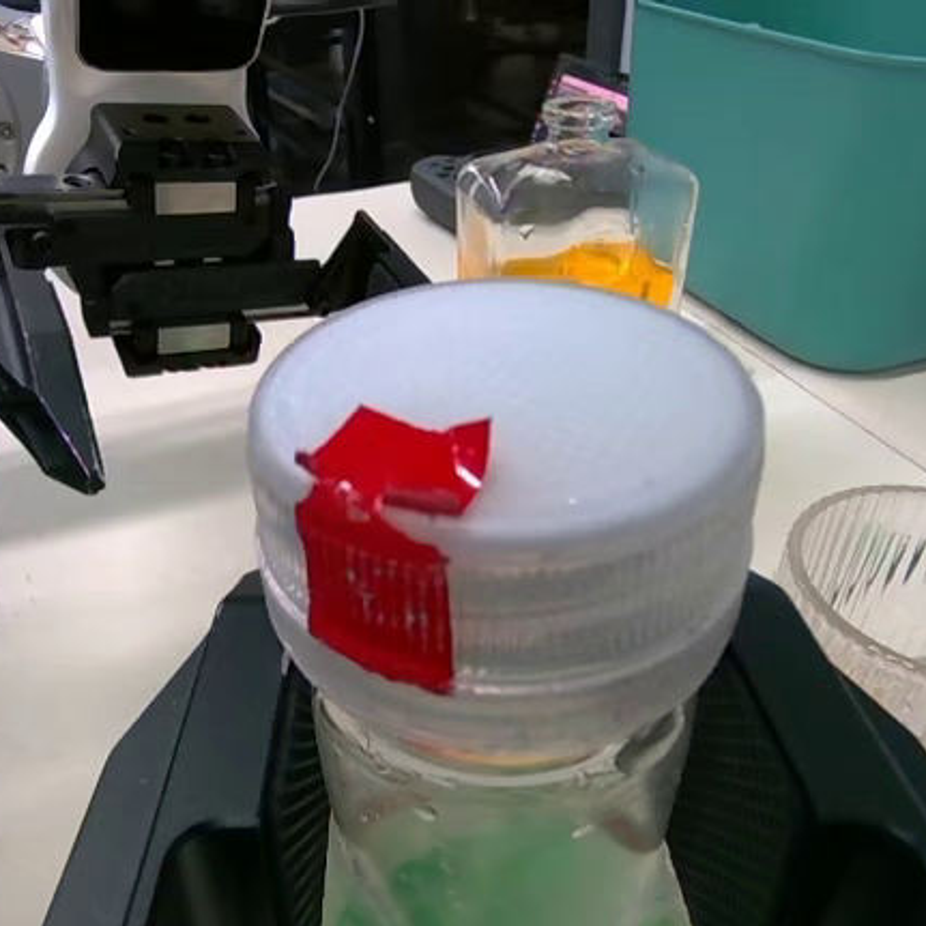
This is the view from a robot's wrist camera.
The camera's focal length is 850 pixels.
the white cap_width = 34 millimetres.
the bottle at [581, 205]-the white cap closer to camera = The white cap.
